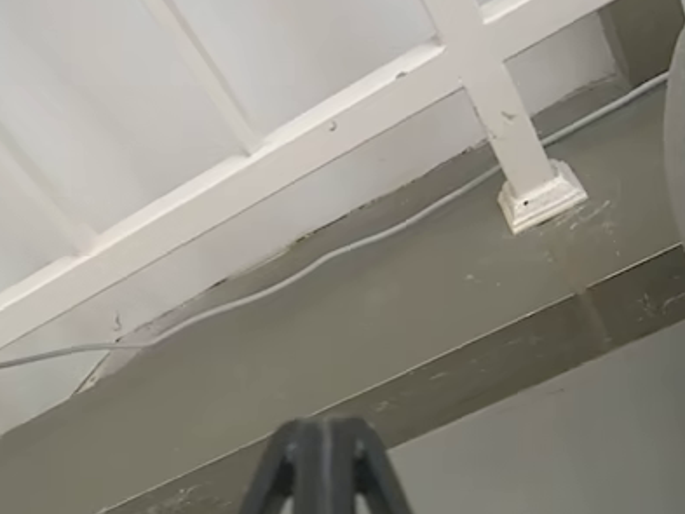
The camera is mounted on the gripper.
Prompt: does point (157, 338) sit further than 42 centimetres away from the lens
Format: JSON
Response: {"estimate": true}

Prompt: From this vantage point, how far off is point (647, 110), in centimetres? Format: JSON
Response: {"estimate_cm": 86.6}

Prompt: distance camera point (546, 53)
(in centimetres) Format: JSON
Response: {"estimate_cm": 98.9}

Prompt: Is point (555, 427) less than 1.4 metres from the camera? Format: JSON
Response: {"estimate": true}

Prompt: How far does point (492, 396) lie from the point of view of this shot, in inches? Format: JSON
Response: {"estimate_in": 29.4}

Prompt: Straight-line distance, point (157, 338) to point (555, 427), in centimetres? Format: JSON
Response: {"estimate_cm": 53.8}

